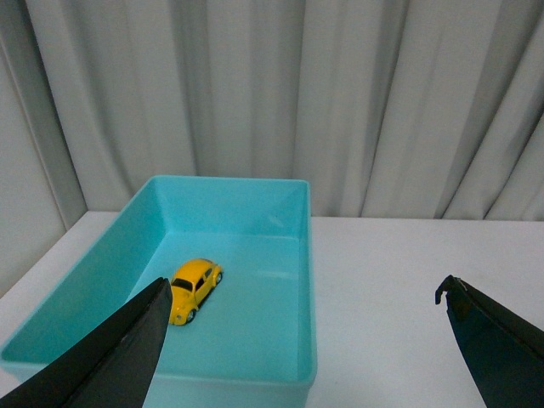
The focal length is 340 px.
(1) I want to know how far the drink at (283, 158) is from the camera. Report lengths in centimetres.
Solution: drink not found
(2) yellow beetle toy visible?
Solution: yes
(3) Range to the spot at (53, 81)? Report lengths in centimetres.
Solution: approx. 45.7cm
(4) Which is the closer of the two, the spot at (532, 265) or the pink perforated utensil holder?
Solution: not in frame
